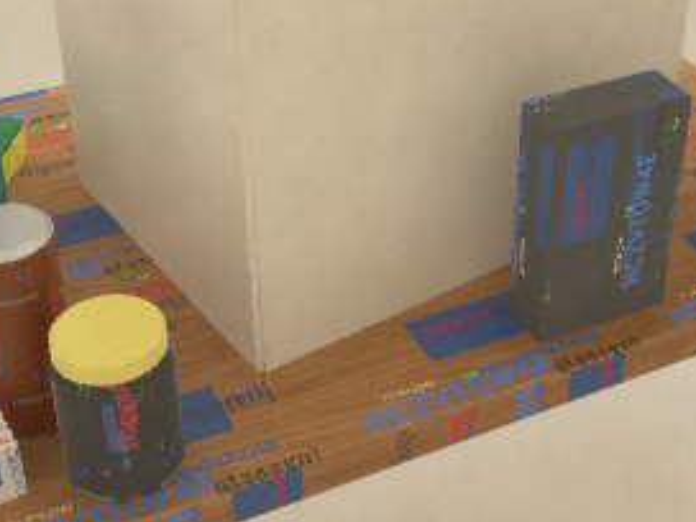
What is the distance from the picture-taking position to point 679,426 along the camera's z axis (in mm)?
1812

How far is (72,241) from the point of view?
934mm

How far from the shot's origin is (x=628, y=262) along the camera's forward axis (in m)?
0.826

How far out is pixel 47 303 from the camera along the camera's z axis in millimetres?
726

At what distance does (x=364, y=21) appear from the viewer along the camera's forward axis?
0.721 meters

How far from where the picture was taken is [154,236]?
89.4 centimetres

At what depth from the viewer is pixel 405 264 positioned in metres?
0.842

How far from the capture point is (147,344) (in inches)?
26.97

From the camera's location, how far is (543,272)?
2.622 ft
